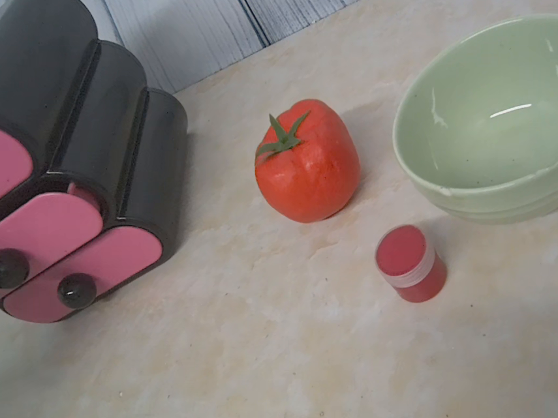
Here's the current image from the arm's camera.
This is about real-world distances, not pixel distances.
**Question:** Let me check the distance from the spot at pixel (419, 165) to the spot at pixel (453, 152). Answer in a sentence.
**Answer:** Measured point to point, the spot at pixel (419, 165) and the spot at pixel (453, 152) are 3.6 centimetres apart.

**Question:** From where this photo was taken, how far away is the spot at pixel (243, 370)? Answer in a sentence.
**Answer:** Looking through the camera, the spot at pixel (243, 370) is about 30.5 centimetres away.

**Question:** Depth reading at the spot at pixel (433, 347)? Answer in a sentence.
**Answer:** The distance from the camera to the spot at pixel (433, 347) is 22.7 centimetres.

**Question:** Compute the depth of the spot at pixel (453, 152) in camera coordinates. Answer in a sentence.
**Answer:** From the look of it, the spot at pixel (453, 152) is 26.0 centimetres from the camera.

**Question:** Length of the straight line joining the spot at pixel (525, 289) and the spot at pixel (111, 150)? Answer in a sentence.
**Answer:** Between the spot at pixel (525, 289) and the spot at pixel (111, 150), the distance is 34.1 centimetres.

